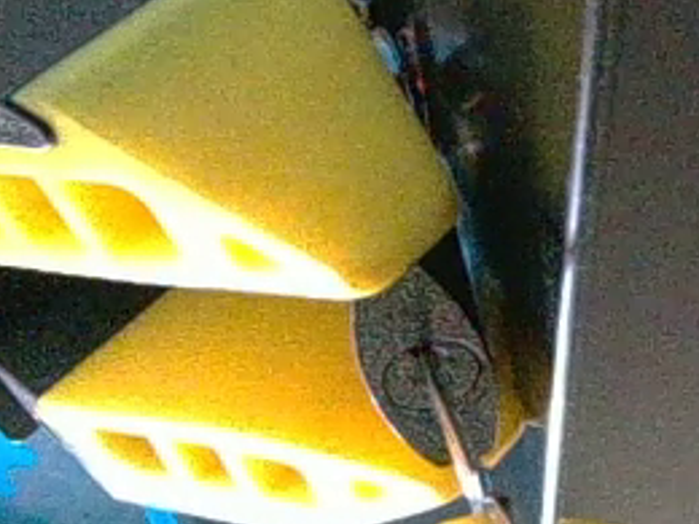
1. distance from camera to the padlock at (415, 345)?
It's about 10.8 cm away.
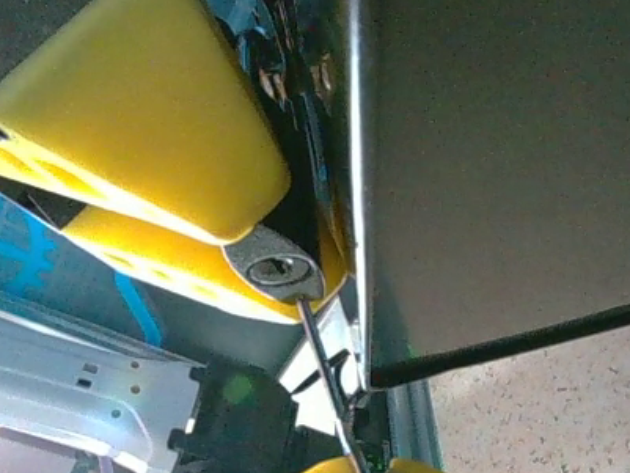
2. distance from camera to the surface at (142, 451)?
It's about 39.0 cm away.
